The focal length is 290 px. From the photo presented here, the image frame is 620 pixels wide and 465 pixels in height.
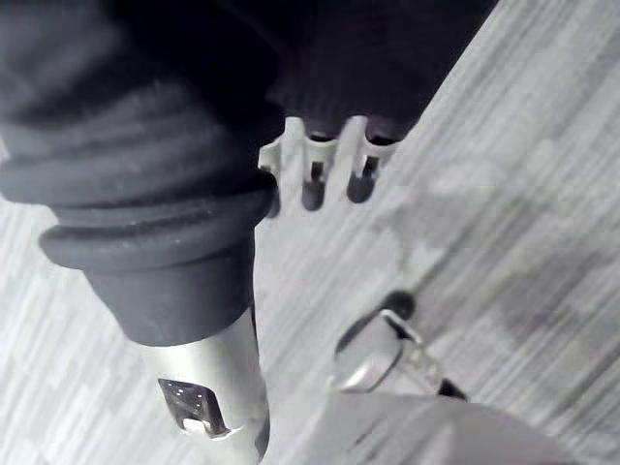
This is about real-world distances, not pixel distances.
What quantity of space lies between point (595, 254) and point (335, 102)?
613mm

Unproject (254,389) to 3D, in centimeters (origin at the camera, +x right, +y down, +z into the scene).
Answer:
(-1.2, 3.8, 7.5)

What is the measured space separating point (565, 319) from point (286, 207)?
20.22 inches

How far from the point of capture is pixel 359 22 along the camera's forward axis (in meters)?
0.056

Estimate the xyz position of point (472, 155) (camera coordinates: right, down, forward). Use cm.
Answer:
(29.3, -15.0, 50.4)

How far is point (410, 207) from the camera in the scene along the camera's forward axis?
526mm

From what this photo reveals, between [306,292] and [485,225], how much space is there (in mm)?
338

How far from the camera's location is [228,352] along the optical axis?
6.7 centimetres

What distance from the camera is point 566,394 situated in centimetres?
47.6

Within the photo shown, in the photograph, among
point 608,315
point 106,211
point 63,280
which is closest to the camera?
point 106,211

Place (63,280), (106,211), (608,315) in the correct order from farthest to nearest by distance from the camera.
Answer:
(63,280), (608,315), (106,211)

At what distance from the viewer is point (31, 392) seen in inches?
30.95

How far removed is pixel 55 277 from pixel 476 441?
0.929 meters

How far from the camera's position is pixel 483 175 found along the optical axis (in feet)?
1.645

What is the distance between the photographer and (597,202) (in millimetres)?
468

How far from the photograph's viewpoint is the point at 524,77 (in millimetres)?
484

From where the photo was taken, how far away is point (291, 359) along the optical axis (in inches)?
23.01

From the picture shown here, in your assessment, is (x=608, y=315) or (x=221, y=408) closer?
(x=221, y=408)

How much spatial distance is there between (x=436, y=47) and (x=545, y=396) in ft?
2.092

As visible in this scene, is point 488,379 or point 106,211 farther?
point 488,379

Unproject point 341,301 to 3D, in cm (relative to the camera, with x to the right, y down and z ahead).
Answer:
(7.6, 11.1, 55.7)

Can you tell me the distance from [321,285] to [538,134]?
0.447m

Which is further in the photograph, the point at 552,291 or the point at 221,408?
the point at 552,291
